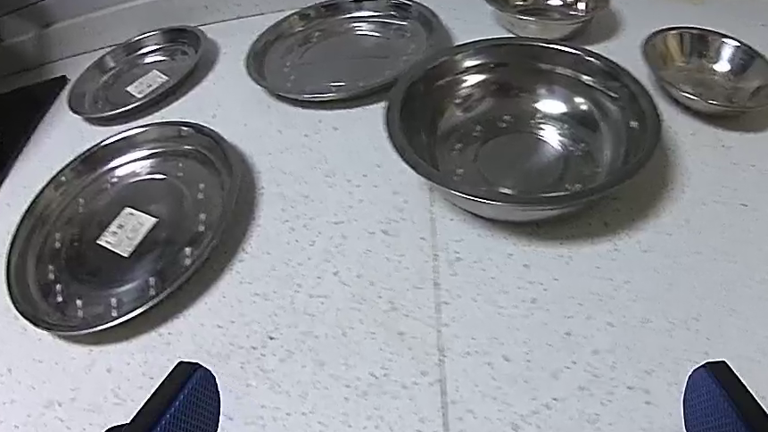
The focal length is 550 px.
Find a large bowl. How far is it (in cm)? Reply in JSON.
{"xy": [524, 127], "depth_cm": 40.2}
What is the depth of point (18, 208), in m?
0.385
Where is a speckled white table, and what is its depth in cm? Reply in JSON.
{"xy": [533, 323], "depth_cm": 29.2}
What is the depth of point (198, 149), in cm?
39.6
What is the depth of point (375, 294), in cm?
31.1
